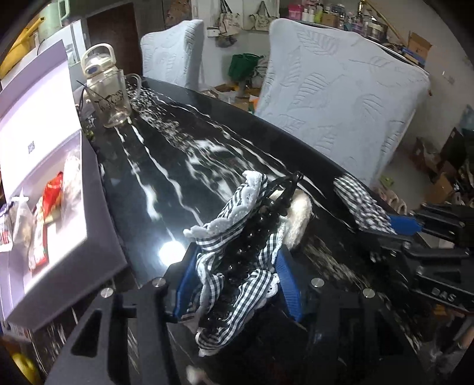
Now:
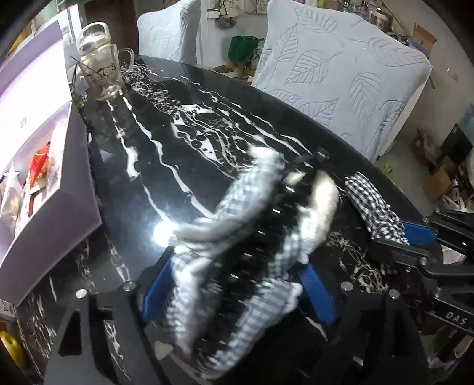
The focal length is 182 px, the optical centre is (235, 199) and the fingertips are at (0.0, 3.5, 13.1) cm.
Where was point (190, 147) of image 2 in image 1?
[208, 189]
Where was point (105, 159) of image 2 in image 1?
[122, 195]
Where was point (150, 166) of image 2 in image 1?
[170, 208]
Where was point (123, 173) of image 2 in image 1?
[143, 213]
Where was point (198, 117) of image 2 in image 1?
[212, 156]
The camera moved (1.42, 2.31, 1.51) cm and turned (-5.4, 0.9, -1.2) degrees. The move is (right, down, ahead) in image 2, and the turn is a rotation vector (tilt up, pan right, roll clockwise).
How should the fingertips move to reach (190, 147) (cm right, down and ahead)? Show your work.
Match in image 1: (208, 189)
Lens distortion: too large to triangulate
Depth ≈ 17.3 cm
Right of the camera ≈ -4.5 cm
Down from the camera ≈ -5.2 cm
Offset = (right, down, depth) − fingertips = (-4.5, -5.2, 17.3) − (0.0, 3.5, 13.1) = (-4.5, -8.7, 4.2) cm
Between the fingers? no
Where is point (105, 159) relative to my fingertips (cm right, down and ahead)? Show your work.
Match in image 1: (122, 195)
Lens distortion: too large to triangulate
Depth ≈ 16.9 cm
Right of the camera ≈ -15.2 cm
Down from the camera ≈ -4.7 cm
Offset = (right, down, depth) − fingertips = (-15.2, -4.7, 16.9) − (0.0, 3.5, 13.1) = (-15.2, -8.2, 3.8) cm
Between the fingers? no
